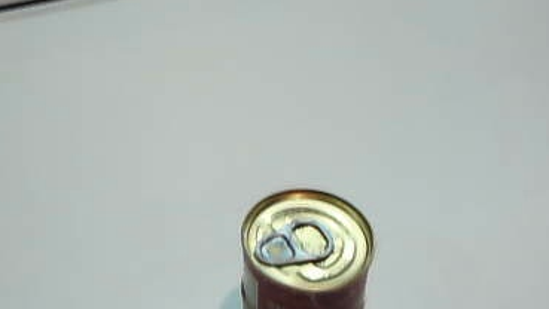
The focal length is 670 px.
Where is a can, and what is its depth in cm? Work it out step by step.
Location: (305, 238)
Opposite edges: (241, 288), (365, 288)
Size in pixels = 365 - 241 = 124 px
Physical size ≈ 5.0 cm
Depth = focal length * physical size / size in pixels = 670 * 5.0 / 124 = 27.0 cm
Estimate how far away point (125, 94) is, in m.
0.490
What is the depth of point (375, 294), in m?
0.343
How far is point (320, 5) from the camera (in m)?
0.574
